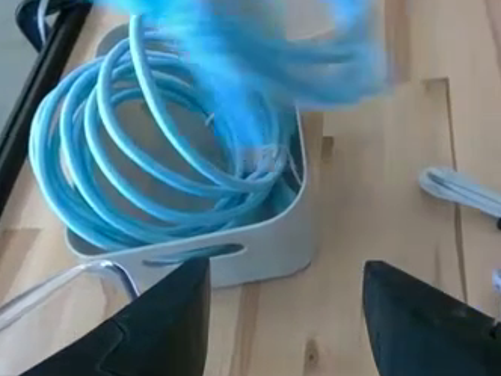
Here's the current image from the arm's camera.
Straight-line range from the fingertips to the bin located at (254, 242): 15 cm.
